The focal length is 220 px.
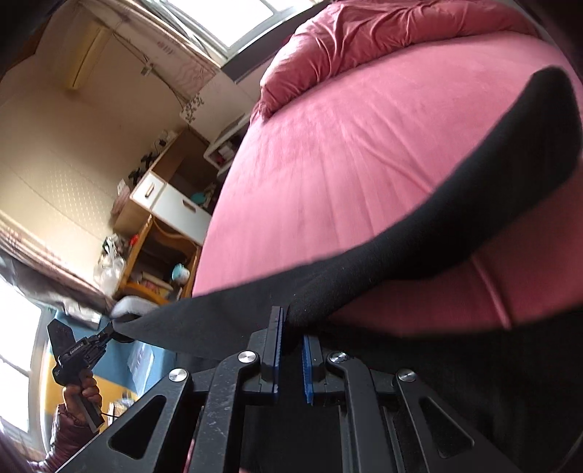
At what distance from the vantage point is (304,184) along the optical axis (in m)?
0.415

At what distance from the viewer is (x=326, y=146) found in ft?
1.433

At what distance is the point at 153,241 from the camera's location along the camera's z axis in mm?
1398

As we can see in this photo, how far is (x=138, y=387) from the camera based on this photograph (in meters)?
0.760

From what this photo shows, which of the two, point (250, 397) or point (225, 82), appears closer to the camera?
point (250, 397)

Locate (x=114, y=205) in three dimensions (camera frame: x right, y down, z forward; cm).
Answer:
(-137.0, -37.5, 135.5)

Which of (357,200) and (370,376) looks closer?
(370,376)

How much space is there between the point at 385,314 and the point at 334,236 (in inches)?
5.93

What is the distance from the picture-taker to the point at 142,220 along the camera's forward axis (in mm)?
1318

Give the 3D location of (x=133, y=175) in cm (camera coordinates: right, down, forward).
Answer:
(-136.1, -68.8, 154.7)

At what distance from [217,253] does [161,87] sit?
184.2 centimetres

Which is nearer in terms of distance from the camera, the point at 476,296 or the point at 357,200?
the point at 476,296

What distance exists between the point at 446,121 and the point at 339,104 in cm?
34.2

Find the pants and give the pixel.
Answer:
(419, 240)

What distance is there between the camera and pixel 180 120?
1.592m

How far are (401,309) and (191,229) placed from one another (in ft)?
5.167

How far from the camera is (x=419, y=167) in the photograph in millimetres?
262

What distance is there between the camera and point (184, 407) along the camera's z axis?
0.172 feet
